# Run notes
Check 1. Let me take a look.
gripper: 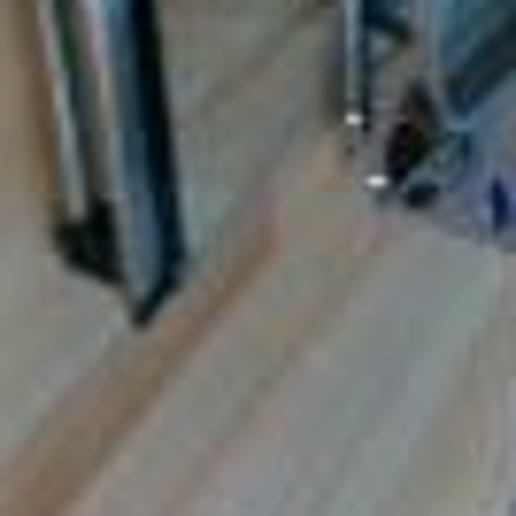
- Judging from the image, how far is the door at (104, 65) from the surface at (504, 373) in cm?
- Estimated: 49.4 centimetres.
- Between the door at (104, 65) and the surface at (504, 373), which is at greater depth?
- The surface at (504, 373) lies farther out.
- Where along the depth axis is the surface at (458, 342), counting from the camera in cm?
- Looks like 62.5 centimetres.
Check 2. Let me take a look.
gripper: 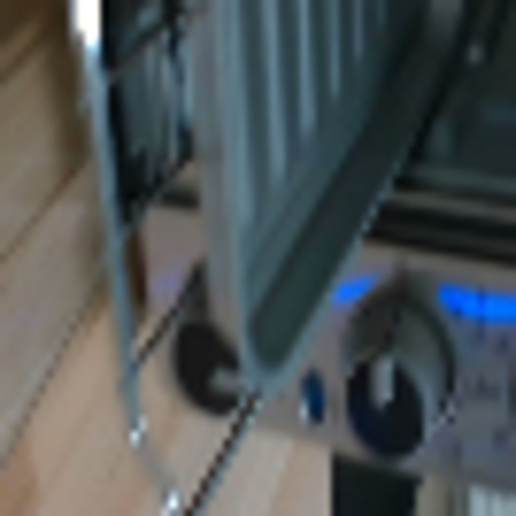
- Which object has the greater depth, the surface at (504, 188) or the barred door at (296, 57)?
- The surface at (504, 188) is the farther one.
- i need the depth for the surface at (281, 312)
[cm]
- Its depth is about 24.5 centimetres.
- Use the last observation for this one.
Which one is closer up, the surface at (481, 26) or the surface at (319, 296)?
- The surface at (319, 296) is closer to the camera.
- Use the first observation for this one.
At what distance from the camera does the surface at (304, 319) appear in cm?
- Maybe 46.2 centimetres.
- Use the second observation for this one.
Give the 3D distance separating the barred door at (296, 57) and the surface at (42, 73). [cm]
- Estimated: 9.9 centimetres.
